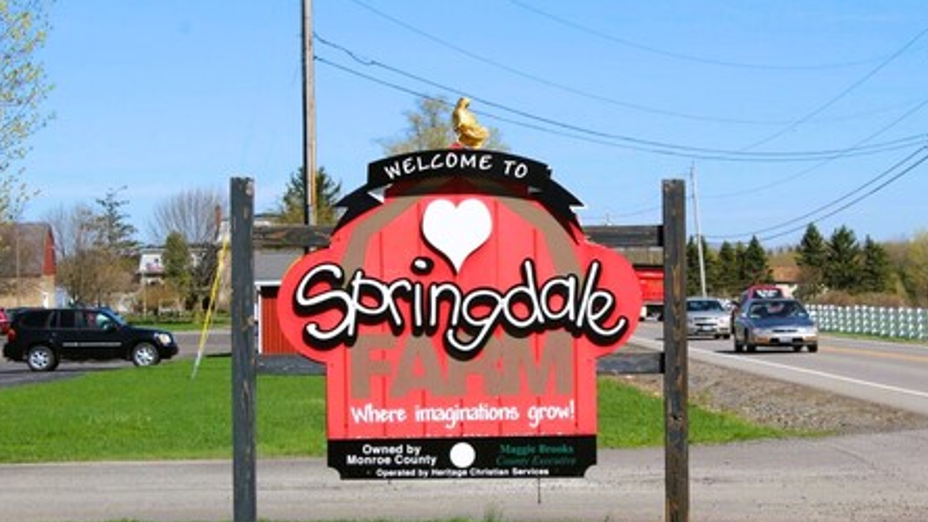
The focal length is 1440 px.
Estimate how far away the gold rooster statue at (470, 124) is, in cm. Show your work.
Opposite edges: (455, 104), (481, 148)
Physical size ≈ 31.5 cm
Size in pixels = √((481 - 455)² + (148 - 104)²) = 51 px
Distance = focal length × physical size / size in pixels = 1440 × 31.5 / 51 = 889.4 cm
